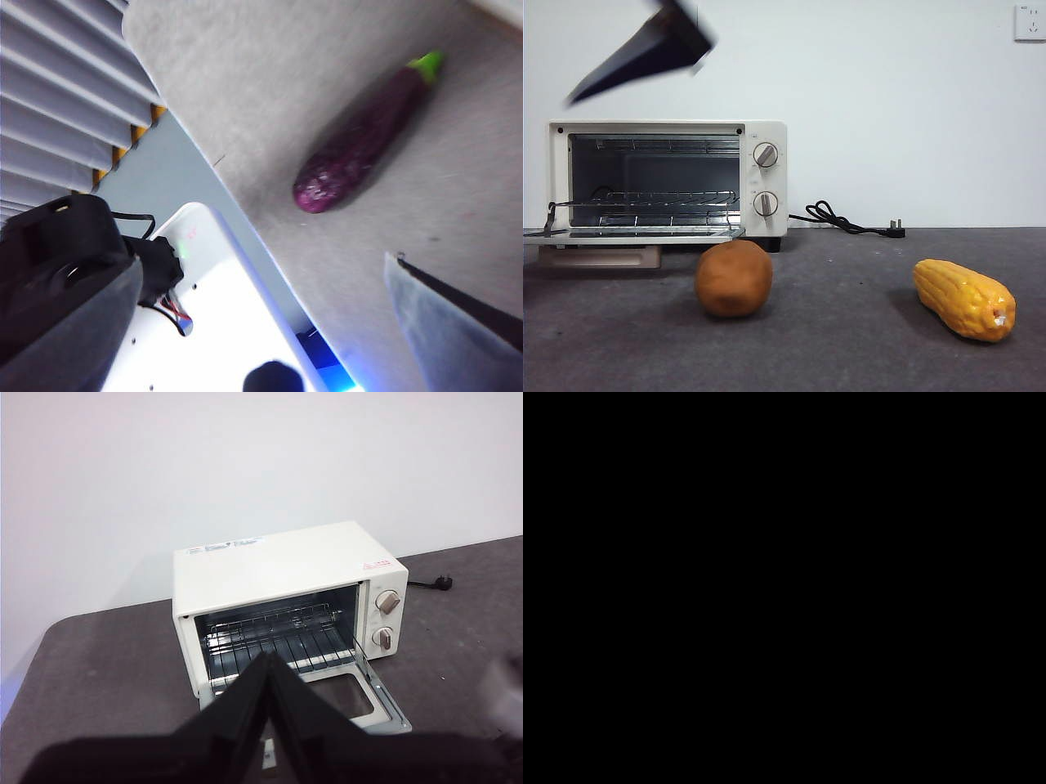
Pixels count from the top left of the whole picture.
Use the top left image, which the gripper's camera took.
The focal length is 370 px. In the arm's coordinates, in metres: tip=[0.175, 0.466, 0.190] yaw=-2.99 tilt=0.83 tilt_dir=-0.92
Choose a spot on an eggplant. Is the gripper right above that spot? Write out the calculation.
Eggplant: at (360, 135)
Going straight down, the gripper lands at: (372, 296)
Gap right in the picture ≈ 0.007 m (measured parallel to the ground, though from here the point appears left of the landing spot)
Gap up in the picture ≈ 0.121 m
Picture right, in the arm's axes = (cos(yaw), sin(yaw)) = (cos(-2.99), sin(-2.99)) = (-0.989, -0.151)
Picture up, in the arm's axes = (-sin(yaw), cos(yaw)) = (0.151, -0.989)
Move = gap right * picture right + gap up * picture up = 0.007 * (-0.989, -0.151) + 0.121 * (0.151, -0.989) = (0.011, -0.121) m
Goal = tip + move = (0.175, 0.466) + (0.011, -0.121) = (0.186, 0.345) m
Distance to move = sqrt(0.011^2 + (-0.121)^2) = 0.121 m
Lined up (within 0.02 m)? 0.121 >= 0.02, so no
